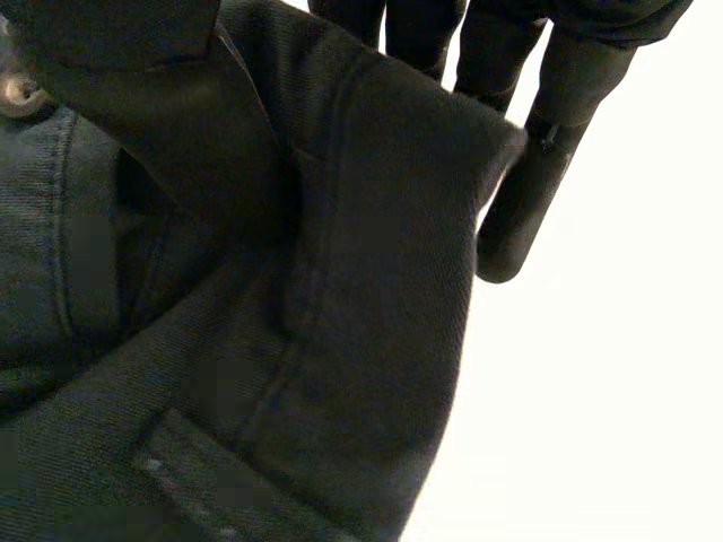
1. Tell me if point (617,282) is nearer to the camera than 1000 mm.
yep
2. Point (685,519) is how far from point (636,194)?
422 mm
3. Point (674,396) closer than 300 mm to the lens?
nope
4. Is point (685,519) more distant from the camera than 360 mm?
yep
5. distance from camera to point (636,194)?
651 mm
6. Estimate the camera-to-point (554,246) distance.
625 mm
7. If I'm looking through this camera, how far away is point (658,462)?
498 mm
